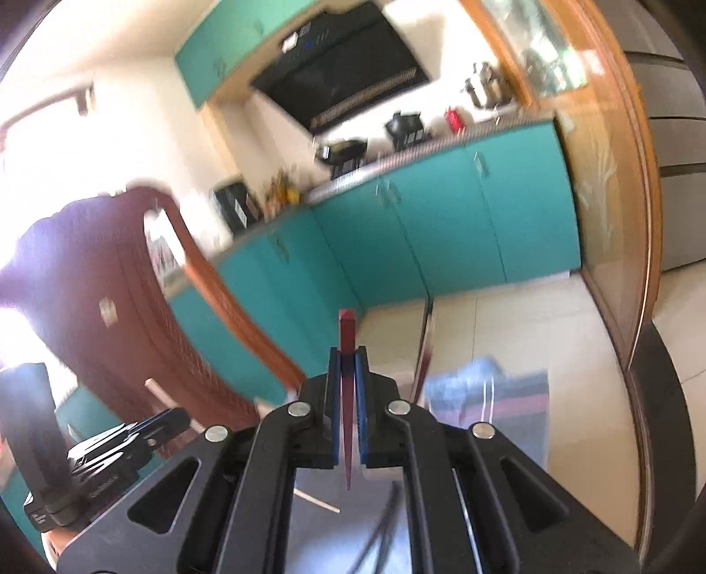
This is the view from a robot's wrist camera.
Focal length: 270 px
**If I drew a straight line from pixel 378,278 to pixel 337,496, how long would it be in mm?**
1227 mm

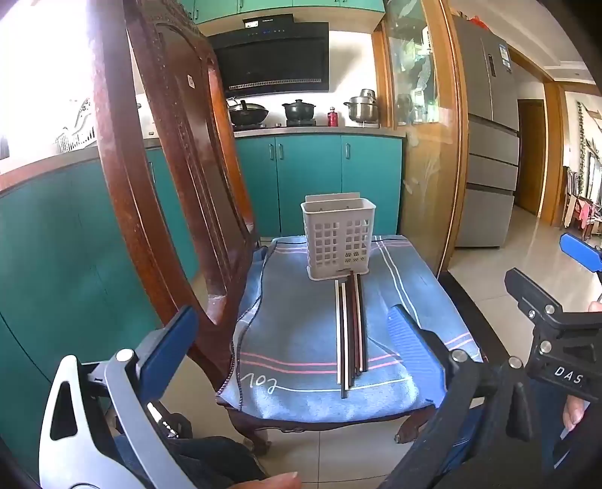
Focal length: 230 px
**If I drew a straight line from pixel 426,391 to pixel 334,340, how long would it be in mm?**
294 mm

